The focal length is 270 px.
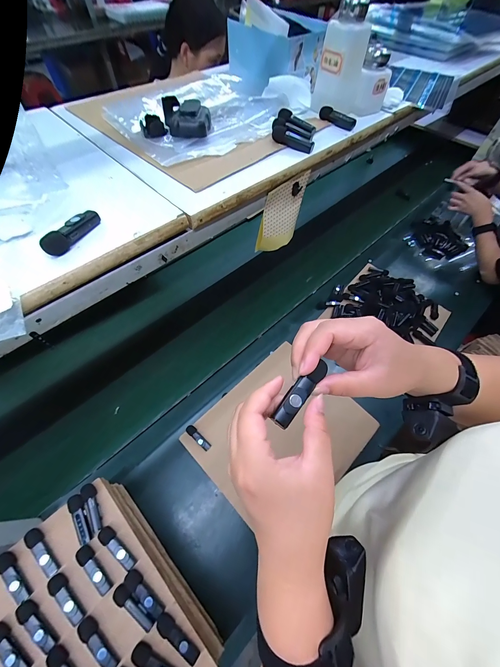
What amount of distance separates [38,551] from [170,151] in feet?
1.877

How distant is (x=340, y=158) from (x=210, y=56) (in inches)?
32.89

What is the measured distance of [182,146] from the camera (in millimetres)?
368

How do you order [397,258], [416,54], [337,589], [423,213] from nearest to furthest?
[337,589], [416,54], [397,258], [423,213]

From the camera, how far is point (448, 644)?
0.144 metres

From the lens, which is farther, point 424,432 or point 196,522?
point 196,522

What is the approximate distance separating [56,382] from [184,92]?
2.255ft

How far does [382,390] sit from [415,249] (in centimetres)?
91.4

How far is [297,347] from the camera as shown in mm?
237

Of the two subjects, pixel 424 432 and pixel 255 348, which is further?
pixel 255 348

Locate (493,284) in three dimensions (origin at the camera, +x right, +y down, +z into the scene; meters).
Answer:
(0.766, -0.154, 0.841)

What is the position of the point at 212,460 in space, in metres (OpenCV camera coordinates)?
(-0.078, 0.264, 0.555)

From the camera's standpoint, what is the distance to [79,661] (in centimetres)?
32.5

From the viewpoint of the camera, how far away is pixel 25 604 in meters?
0.338

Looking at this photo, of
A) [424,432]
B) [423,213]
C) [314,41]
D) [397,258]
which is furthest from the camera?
[423,213]

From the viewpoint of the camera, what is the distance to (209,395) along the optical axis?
688 millimetres

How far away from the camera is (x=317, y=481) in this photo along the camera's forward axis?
18.5 centimetres

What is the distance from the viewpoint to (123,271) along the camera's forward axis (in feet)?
0.964

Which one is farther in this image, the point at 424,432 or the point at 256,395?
the point at 424,432

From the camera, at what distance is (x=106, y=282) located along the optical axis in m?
0.287

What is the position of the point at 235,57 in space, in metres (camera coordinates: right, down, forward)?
(-0.028, -0.540, 0.522)

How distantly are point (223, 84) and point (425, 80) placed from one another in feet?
1.360

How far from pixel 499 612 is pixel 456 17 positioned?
3.167 feet
